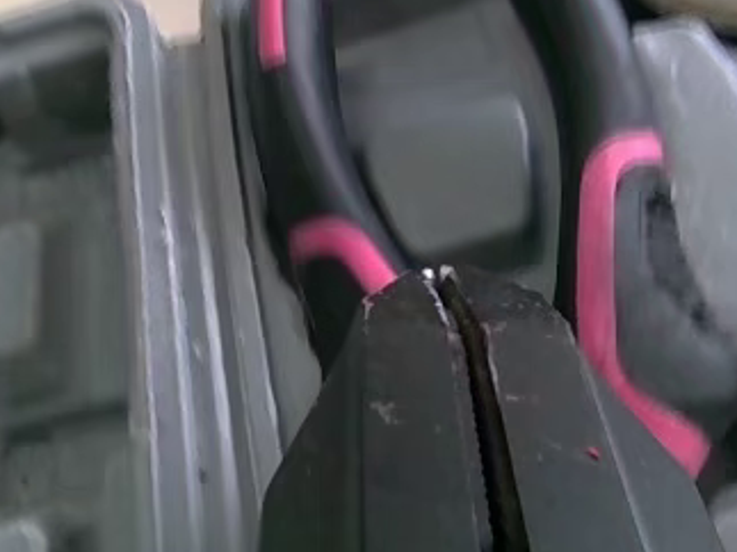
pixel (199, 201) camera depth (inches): 5
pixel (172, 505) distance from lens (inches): 4
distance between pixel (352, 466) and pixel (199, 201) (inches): 3
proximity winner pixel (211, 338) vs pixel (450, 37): pixel (211, 338)
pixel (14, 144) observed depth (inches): 6
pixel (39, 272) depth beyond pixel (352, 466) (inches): 3
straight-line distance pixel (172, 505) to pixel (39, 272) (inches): 2
